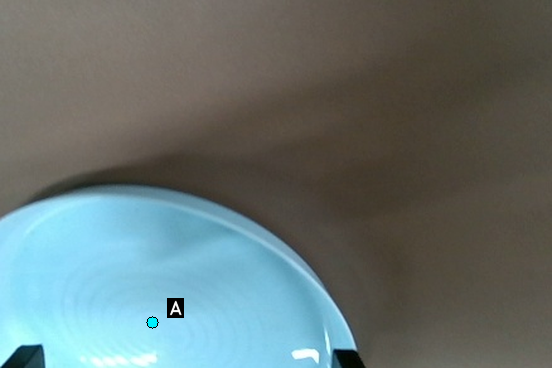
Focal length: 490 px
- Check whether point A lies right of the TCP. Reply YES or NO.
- NO
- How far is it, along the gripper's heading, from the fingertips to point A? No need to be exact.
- roughly 7 cm
